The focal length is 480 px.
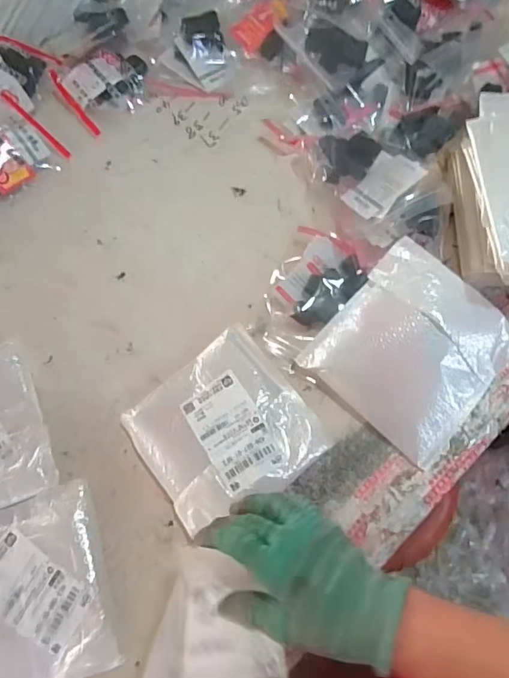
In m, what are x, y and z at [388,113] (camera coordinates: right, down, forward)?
(0.187, -0.315, 0.669)

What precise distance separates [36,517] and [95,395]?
0.15 metres

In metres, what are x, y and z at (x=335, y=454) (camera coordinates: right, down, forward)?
(0.095, 0.136, 0.562)

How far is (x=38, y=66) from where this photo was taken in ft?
2.45

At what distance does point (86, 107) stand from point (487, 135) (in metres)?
0.57

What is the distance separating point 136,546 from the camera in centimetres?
54.5

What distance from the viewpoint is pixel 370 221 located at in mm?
614

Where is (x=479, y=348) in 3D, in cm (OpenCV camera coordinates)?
(26.0, 1.1, 55.3)

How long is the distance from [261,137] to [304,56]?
0.417ft

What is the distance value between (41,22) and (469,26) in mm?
654

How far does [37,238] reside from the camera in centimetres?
69.0

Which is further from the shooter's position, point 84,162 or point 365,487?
point 84,162

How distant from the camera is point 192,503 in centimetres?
53.1

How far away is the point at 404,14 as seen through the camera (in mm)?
661

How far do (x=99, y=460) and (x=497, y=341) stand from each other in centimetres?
49.1

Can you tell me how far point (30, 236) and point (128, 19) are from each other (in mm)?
399

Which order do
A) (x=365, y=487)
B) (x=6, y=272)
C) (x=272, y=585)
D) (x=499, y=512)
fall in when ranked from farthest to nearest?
(x=499, y=512) → (x=6, y=272) → (x=365, y=487) → (x=272, y=585)

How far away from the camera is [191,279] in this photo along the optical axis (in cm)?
65.2

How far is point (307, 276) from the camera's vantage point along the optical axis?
24.18 inches

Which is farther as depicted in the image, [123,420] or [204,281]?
[204,281]

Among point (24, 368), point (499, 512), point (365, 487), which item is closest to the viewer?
point (365, 487)

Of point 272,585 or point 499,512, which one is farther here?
point 499,512

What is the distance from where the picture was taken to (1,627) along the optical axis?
0.50m
